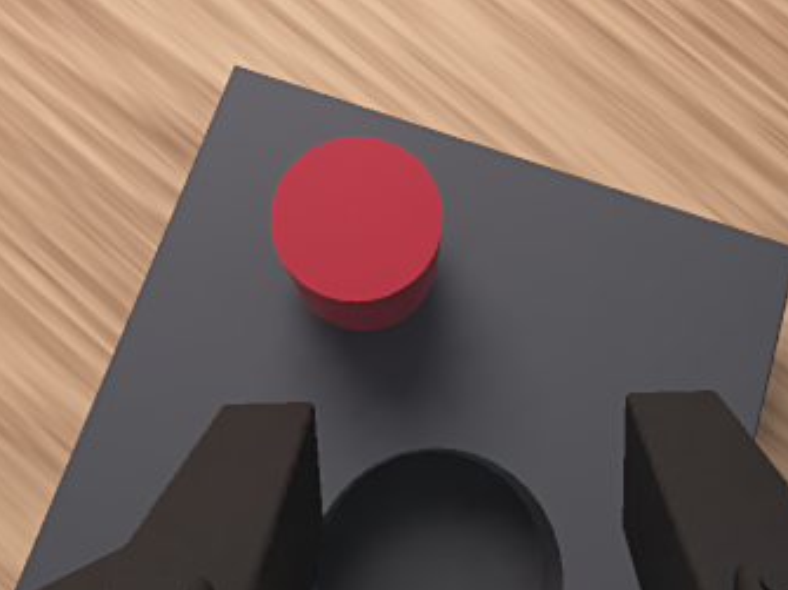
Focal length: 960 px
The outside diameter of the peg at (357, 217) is 0.02 m.
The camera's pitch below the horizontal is 79 deg.
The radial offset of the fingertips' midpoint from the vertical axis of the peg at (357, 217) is 0.03 m.
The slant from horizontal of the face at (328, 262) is 0 deg.
